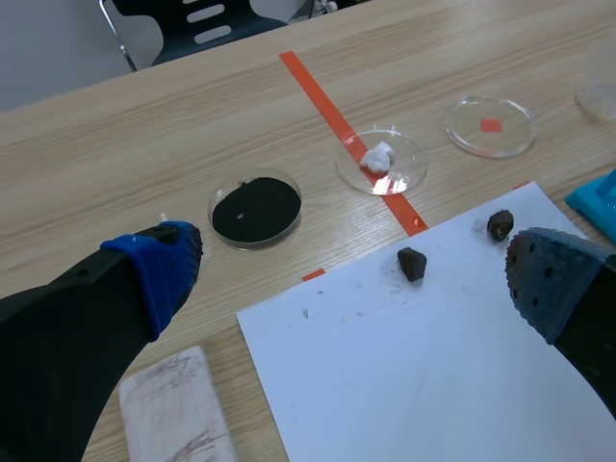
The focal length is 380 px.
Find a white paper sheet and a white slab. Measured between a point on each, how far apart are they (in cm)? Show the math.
White paper sheet: at (415, 376), depth ≈ 26.9 cm
White slab: at (173, 409), depth ≈ 25.1 cm
Offset across the image ≈ 16.7 cm
Depth offset = 26.9 - 25.1 = 1.8 cm
Distance = sqrt(offset across the image^2 + depth offset^2) = sqrt(16.7^2 + 1.8^2) = 16.8 cm
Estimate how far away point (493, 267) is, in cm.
31.3
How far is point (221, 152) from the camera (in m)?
0.41
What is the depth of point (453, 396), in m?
0.26
